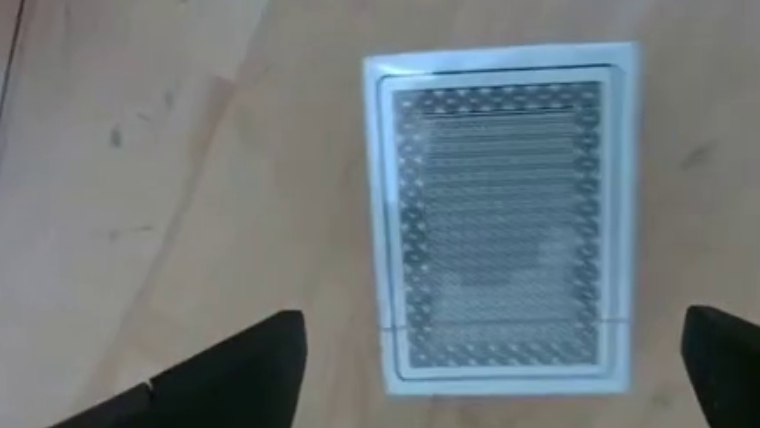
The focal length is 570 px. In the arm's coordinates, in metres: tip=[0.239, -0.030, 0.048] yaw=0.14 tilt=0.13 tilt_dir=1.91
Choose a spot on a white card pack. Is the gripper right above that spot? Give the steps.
White card pack: at (504, 222)
Where the gripper would land: (480, 264)
Offset right in the picture ≈ 0.007 m
Offset up in the picture ≈ 0.011 m
Picture right, in the arm's axes = (cos(yaw), sin(yaw)) = (cos(0.14), sin(0.14)) = (0.990, 0.140)
Picture up, in the arm's axes = (-sin(yaw), cos(yaw)) = (-0.140, 0.990)
Move = offset right × picture right + offset up × picture up = 0.007 × (0.990, 0.140) + 0.011 × (-0.140, 0.990) = (0.005, 0.012) m
New position = tip + move = (0.239, -0.030) + (0.005, 0.012) = (0.244, -0.018) m
Distance to move = √(0.005² + 0.012²) = 0.013 m
Lined up (within 0.02 m)? 0.013 < 0.02, so yes
